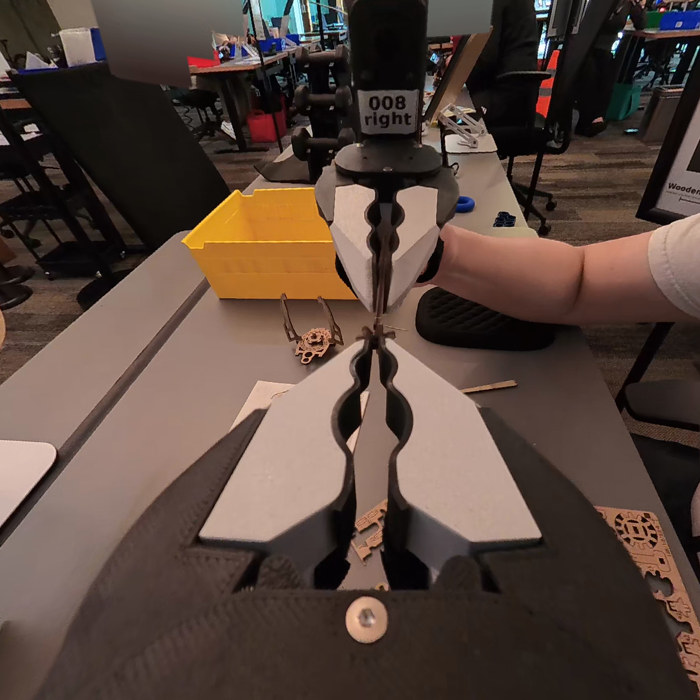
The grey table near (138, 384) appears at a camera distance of 47 cm.
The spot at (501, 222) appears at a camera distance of 77 cm.
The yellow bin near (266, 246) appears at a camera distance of 52 cm.
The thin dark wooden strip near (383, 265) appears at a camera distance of 19 cm.
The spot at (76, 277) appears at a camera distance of 235 cm.
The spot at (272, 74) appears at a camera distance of 424 cm.
